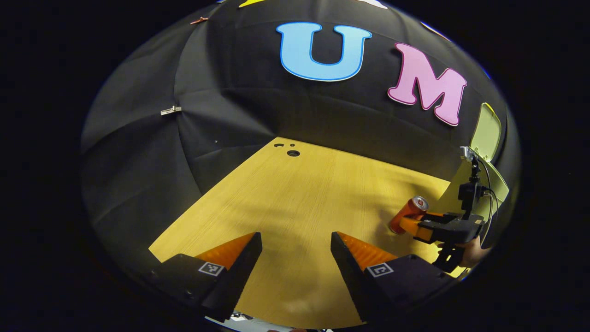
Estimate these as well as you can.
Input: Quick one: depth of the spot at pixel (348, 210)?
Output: About 38.0 centimeters from the camera.
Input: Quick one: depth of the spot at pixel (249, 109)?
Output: About 59.8 centimeters from the camera.
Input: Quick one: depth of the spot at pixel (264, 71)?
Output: About 45.1 centimeters from the camera.
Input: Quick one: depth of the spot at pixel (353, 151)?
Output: About 62.8 centimeters from the camera.
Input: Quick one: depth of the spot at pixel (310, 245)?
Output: About 28.3 centimeters from the camera.
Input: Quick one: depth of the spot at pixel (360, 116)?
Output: About 49.2 centimeters from the camera.
